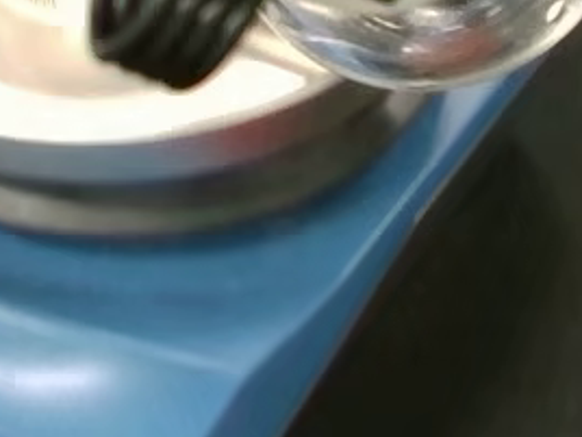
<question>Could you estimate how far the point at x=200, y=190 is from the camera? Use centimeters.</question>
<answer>26.5 cm</answer>
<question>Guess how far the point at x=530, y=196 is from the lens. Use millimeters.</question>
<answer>364 mm</answer>
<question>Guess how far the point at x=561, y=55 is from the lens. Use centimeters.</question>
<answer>40.5 cm</answer>
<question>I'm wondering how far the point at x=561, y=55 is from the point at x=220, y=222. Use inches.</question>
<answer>6.8 in</answer>
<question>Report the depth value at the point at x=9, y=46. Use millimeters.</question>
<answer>269 mm</answer>
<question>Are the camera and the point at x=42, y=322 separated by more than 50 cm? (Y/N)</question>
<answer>N</answer>
